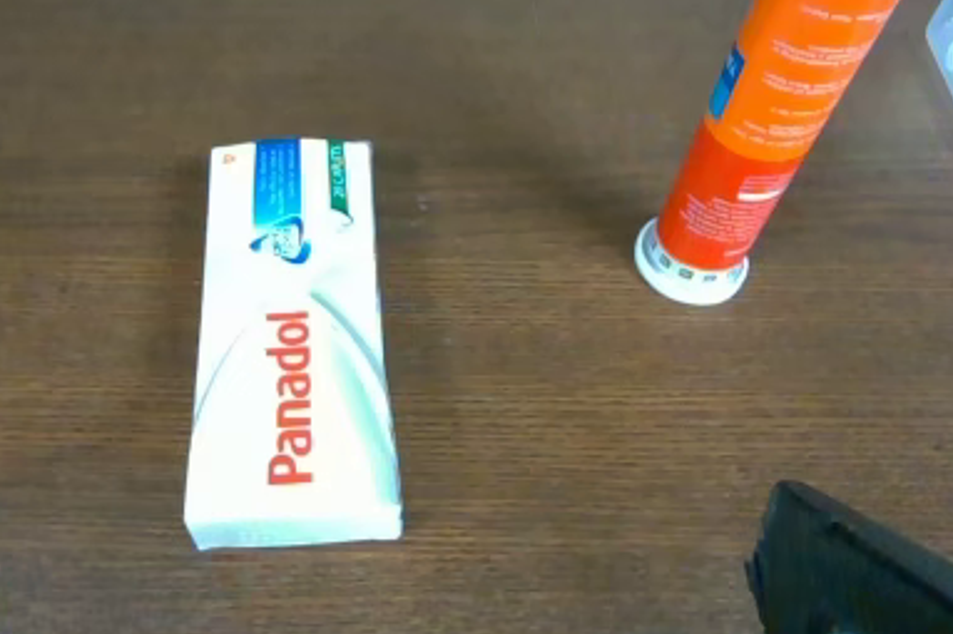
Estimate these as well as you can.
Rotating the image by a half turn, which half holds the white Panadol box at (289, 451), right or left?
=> right
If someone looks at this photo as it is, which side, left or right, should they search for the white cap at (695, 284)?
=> right
